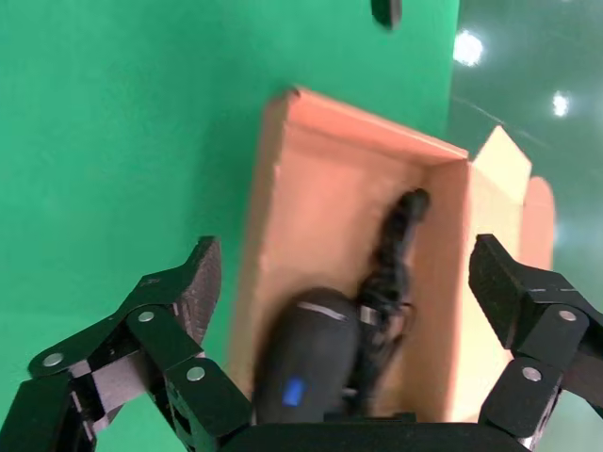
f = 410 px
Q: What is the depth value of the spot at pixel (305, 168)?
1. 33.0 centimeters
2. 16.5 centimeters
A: 1.
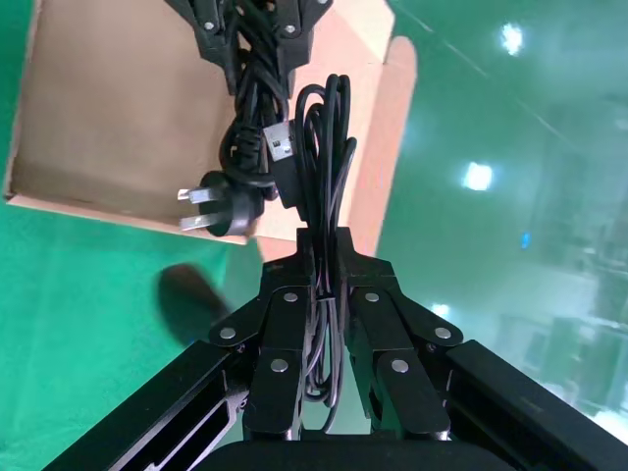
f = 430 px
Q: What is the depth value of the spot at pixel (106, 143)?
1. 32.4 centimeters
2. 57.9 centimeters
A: 1.
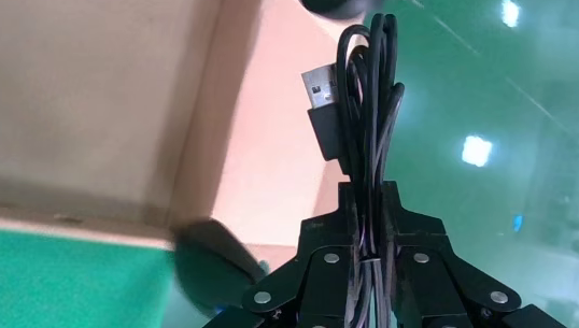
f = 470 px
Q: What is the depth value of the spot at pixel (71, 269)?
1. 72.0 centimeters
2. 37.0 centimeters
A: 2.
